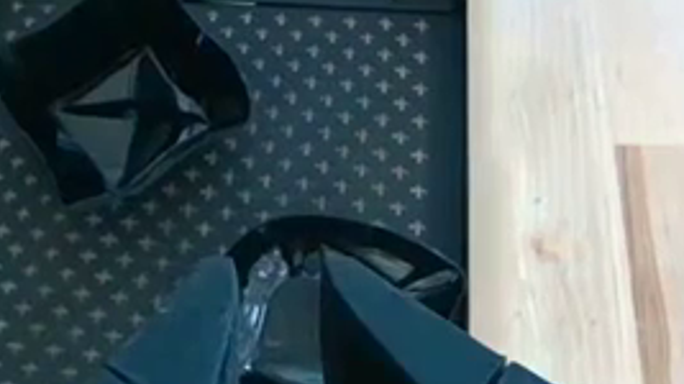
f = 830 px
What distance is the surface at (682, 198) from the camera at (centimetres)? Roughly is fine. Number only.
37
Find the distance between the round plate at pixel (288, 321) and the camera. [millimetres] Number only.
316
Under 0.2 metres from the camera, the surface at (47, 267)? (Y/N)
N
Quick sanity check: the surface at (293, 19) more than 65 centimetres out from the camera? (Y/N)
N
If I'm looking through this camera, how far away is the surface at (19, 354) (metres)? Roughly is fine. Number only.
0.33
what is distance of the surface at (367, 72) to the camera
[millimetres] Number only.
378
